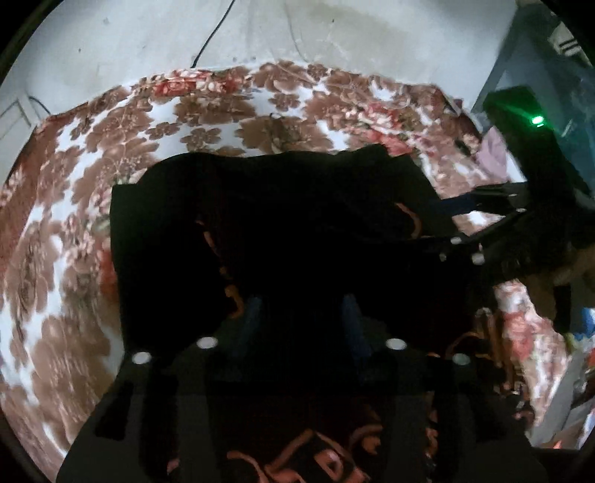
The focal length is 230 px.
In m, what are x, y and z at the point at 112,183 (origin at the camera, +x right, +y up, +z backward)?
(-0.344, 0.112, -0.299)

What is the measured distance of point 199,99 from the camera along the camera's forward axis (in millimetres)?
468

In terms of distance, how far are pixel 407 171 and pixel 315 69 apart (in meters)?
0.52

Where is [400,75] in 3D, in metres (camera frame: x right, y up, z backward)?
(0.417, 0.711, -0.698)

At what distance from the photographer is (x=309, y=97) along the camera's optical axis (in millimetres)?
552

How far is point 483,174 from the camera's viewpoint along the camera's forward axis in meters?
0.65

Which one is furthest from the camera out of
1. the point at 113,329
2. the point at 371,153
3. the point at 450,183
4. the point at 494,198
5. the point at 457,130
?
the point at 457,130

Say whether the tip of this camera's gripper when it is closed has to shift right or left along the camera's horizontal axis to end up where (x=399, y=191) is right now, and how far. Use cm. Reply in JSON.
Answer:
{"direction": "right", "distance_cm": 17.0}

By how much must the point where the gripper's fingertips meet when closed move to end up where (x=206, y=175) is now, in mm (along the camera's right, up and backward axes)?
(-123, 125, -140)

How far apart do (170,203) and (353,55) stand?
826 millimetres

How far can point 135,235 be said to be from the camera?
227mm

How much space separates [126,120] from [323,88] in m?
0.58

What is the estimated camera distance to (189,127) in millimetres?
421

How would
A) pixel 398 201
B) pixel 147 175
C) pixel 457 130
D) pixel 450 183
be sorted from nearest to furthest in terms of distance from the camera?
pixel 147 175, pixel 398 201, pixel 450 183, pixel 457 130

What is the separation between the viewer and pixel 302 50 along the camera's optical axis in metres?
0.57

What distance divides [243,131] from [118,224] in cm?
32.6

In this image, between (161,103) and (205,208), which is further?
(161,103)

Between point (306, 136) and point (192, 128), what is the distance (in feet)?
0.86

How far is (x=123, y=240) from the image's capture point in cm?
22.2

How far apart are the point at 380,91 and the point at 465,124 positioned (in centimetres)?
48.0

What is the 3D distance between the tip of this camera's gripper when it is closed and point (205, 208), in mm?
185

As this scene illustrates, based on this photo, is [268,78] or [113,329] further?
[268,78]

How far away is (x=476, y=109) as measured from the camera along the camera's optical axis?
0.83 m

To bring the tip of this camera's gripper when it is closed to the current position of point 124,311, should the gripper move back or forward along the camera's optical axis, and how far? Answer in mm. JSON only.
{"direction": "forward", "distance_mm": 57}

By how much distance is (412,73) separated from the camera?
688mm

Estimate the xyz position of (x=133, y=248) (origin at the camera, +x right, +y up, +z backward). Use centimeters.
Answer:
(-20.3, -0.4, -22.2)

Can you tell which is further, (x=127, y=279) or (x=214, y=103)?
(x=214, y=103)
